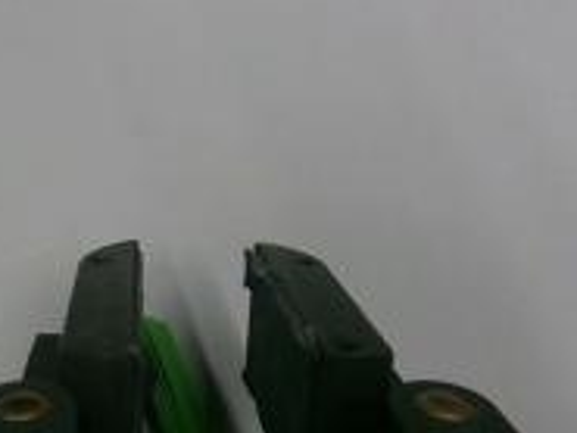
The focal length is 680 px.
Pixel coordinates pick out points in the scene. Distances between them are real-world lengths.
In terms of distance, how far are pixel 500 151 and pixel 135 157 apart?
2.74 inches

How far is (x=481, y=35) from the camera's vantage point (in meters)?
0.15

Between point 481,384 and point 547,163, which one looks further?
point 547,163

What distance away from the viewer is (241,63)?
0.14 metres

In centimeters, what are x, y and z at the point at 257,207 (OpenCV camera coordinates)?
(-0.6, -0.2, 12.9)

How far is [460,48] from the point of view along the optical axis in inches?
5.97

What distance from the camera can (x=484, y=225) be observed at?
0.13 metres

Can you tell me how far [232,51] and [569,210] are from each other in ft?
0.23

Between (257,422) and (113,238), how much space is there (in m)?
0.04

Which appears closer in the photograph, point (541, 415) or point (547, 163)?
point (541, 415)

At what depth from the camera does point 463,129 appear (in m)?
0.14

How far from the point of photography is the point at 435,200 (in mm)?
135

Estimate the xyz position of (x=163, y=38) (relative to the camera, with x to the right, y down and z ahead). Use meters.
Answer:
(-0.027, -0.038, 0.144)

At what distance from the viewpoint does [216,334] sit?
117mm

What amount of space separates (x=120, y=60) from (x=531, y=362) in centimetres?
9.6

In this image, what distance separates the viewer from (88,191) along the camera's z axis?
0.13 m

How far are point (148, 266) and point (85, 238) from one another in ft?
0.04

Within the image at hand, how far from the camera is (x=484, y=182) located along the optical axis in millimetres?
138

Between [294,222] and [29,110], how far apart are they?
58mm

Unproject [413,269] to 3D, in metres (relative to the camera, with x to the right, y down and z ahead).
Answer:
(0.021, 0.010, 0.128)
